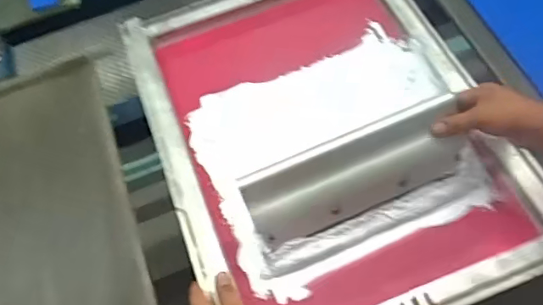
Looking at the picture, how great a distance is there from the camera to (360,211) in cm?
69.2

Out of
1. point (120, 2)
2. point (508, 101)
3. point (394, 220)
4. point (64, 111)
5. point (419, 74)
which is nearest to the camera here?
point (508, 101)

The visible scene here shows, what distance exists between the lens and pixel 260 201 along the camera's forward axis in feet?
2.152

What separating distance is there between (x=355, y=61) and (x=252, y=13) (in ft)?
0.671

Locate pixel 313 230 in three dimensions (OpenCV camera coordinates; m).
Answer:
(0.054, 0.101, 0.685)

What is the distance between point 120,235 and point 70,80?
0.945ft

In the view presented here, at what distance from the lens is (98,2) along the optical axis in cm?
113.4

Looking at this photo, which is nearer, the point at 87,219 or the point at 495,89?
the point at 495,89

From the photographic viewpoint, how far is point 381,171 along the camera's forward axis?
682 millimetres

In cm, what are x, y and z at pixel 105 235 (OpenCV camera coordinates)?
(-26.8, 13.5, 85.3)

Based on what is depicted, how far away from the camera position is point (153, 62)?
878mm

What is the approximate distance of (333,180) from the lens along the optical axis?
2.193ft

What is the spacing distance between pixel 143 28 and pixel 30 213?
0.354m

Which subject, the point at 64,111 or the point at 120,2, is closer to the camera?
the point at 64,111

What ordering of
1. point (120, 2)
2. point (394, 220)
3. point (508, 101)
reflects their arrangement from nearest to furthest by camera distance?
1. point (508, 101)
2. point (394, 220)
3. point (120, 2)

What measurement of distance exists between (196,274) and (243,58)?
39.3 centimetres

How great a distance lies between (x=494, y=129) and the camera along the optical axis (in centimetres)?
64.4

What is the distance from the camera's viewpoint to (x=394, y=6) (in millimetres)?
871

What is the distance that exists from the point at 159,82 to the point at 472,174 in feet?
1.639

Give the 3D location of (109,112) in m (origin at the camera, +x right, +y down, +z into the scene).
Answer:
(-0.292, -0.073, 0.955)

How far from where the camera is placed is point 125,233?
2.814 ft

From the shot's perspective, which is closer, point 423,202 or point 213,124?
point 423,202

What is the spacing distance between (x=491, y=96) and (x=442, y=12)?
406 millimetres
